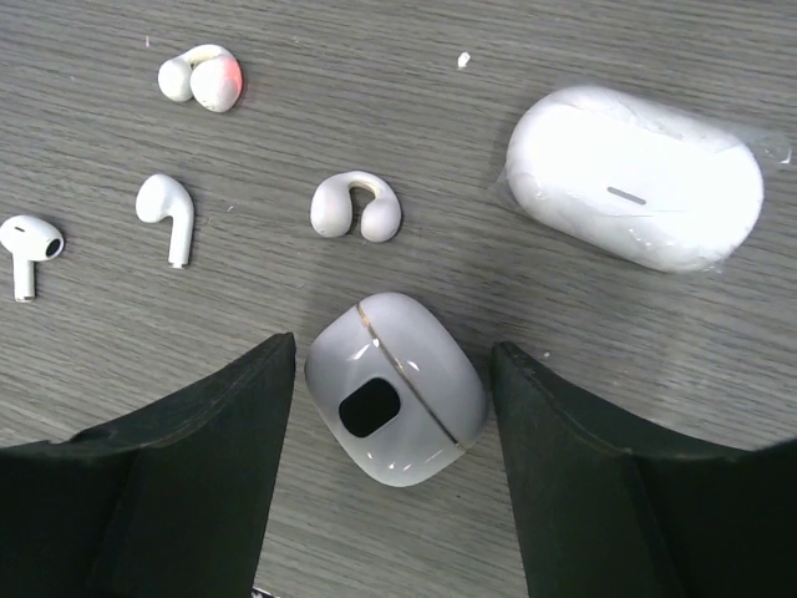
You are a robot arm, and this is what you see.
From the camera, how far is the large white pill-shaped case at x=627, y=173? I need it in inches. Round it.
5
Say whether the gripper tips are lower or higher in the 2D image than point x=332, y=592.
higher
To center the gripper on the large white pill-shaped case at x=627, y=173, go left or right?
right
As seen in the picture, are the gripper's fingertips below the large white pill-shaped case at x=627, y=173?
yes
